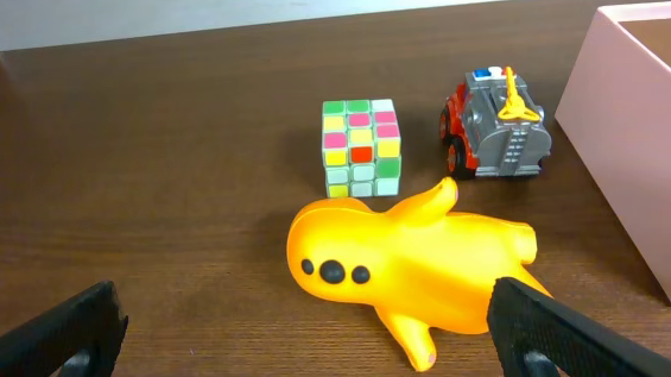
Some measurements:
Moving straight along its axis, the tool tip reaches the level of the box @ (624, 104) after 18.0 cm.
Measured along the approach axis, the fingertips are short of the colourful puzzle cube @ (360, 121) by 20.3 cm.
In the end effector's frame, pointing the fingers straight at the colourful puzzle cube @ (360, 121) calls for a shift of 3.8 cm to the right and 2.7 cm down.
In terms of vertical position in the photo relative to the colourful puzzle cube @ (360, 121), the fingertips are further down.
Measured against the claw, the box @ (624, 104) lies right.
